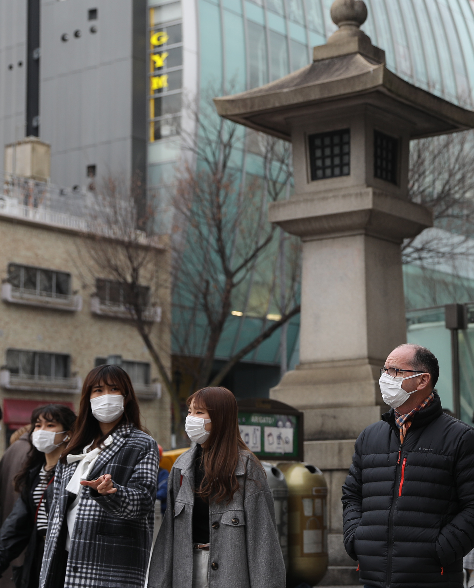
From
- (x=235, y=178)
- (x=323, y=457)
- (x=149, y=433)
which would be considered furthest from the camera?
(x=235, y=178)

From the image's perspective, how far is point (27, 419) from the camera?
125 ft

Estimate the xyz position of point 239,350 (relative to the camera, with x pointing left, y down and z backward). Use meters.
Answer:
(-0.11, 2.27, -41.71)

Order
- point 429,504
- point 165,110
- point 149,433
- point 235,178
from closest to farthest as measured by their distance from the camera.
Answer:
point 429,504
point 149,433
point 235,178
point 165,110

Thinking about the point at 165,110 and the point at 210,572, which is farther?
the point at 165,110

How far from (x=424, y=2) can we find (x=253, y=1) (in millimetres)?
12822

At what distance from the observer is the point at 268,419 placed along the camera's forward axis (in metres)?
10.7

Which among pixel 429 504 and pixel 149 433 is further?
pixel 149 433

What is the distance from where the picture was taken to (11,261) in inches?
1462

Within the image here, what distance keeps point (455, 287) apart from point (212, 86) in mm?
12590

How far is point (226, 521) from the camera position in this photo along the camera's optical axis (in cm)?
472

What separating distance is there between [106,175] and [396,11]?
17.5 meters

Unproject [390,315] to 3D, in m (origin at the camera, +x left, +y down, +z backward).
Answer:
(-1.82, 0.26, -12.33)

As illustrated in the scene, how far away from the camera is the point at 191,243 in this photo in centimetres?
3246

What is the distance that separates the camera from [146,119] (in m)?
42.6

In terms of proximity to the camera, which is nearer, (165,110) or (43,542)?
(43,542)

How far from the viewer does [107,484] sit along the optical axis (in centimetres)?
462

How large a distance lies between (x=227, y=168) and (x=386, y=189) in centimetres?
2536

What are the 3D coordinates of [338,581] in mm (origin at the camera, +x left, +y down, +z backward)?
(-1081, 3079, -11112)

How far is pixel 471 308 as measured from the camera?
52.6 feet

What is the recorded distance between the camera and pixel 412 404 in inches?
175

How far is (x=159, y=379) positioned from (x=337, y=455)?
3024cm

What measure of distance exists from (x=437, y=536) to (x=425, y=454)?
33 cm
